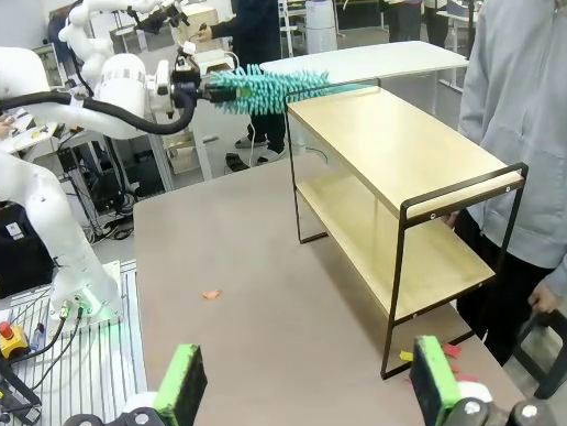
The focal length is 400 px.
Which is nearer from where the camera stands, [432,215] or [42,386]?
[432,215]

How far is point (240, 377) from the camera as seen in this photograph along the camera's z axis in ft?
2.182

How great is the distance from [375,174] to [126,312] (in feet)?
2.600

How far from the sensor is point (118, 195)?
2437 mm

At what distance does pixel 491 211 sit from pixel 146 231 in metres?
0.872

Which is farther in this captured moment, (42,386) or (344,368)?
(42,386)

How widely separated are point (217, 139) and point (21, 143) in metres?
1.667

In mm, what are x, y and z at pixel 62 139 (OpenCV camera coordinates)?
(-1314, -448, 2082)

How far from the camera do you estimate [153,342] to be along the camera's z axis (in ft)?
2.434

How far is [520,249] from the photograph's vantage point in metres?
0.783

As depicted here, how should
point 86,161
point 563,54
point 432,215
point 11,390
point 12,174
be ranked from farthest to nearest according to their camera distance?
point 86,161
point 11,390
point 12,174
point 563,54
point 432,215

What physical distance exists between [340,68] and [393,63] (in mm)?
316

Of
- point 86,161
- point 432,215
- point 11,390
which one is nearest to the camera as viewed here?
point 432,215

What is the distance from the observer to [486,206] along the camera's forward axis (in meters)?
0.824

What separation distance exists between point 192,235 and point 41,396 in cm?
58.3

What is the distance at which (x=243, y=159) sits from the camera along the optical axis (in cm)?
302.1

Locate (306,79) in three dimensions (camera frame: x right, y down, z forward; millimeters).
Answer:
(53, -316, 907)

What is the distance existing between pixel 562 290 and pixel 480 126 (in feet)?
1.471

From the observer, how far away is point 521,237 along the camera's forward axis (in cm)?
77.2

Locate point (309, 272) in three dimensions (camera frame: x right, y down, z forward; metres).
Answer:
(0.056, 0.128, 0.852)

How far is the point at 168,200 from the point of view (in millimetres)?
1144

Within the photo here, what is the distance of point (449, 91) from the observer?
3656mm
